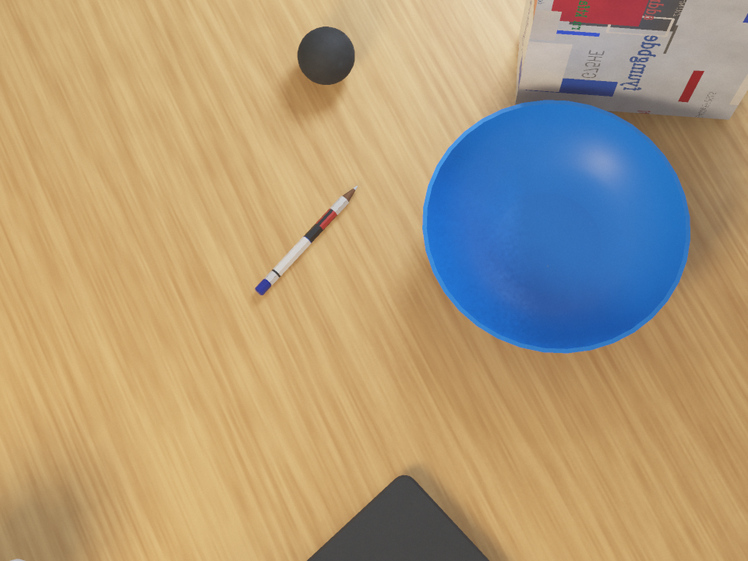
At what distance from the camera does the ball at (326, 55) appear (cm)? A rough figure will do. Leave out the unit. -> 93
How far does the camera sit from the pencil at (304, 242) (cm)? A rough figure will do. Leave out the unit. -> 92
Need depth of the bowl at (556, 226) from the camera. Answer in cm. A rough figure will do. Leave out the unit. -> 93
